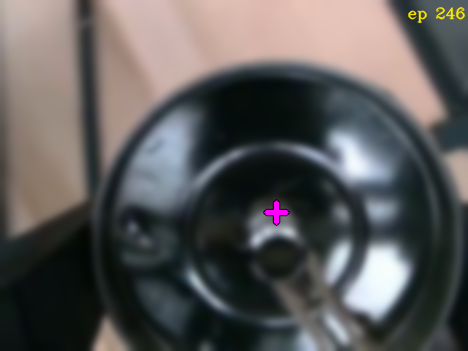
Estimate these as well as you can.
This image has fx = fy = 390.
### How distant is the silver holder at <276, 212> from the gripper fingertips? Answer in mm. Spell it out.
twenty-eight millimetres

